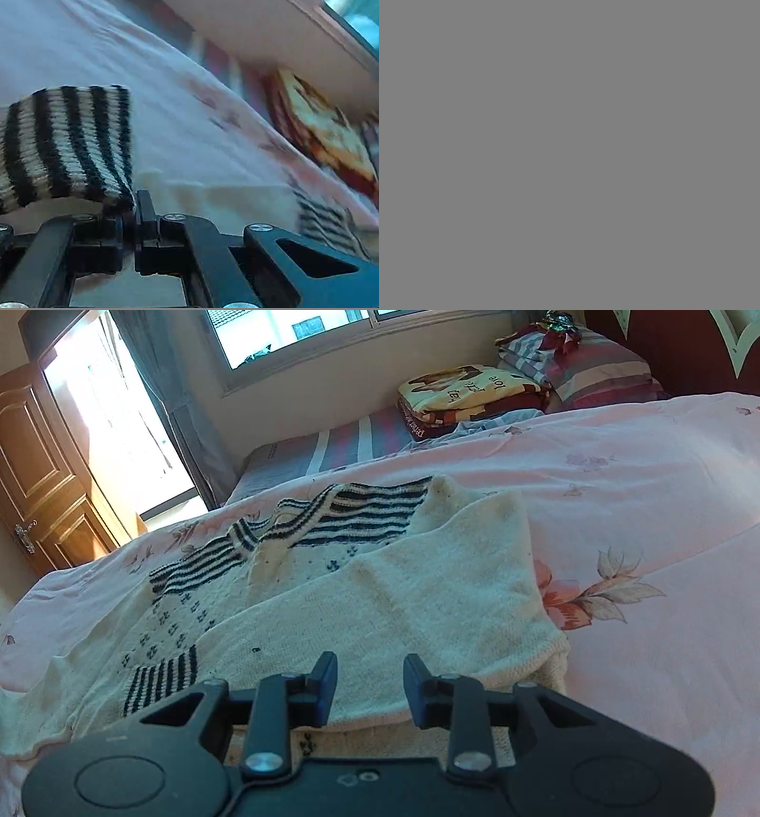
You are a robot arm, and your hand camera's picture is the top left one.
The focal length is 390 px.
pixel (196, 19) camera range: 1.78 meters
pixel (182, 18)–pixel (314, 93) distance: 0.73 meters
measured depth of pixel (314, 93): 1.80 meters
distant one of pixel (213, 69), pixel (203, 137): pixel (213, 69)
